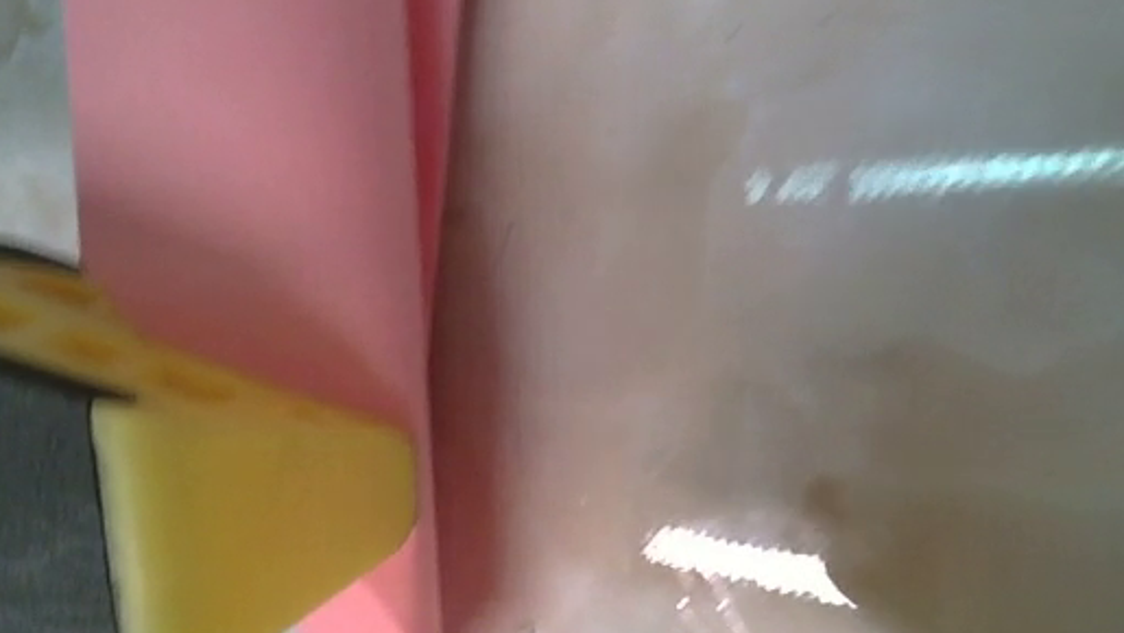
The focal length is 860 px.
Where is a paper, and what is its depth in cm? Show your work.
Position in the image: (243, 149)
Edges: (81, 247), (437, 247)
Size in pixels = 437 − 81 = 356 px
Actual size ≈ 4.8 cm
Depth = focal length × actual size ÷ size in pixels = 860 × 4.8 ÷ 356 = 11.6 cm
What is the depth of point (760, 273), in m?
0.101
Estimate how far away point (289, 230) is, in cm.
10.9
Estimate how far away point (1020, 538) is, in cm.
8.8
